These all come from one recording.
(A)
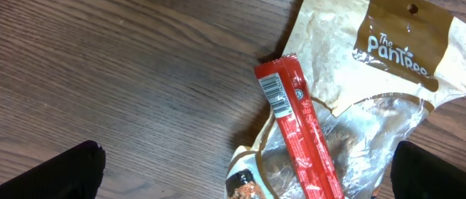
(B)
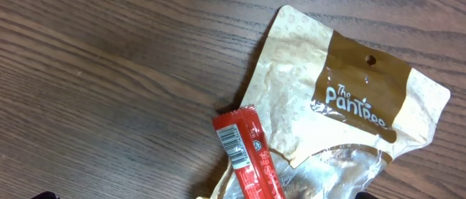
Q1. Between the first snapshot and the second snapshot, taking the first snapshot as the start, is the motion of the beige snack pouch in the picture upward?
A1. no

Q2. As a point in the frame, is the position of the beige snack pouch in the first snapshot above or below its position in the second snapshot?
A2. above

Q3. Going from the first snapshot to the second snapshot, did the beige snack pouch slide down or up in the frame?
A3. down

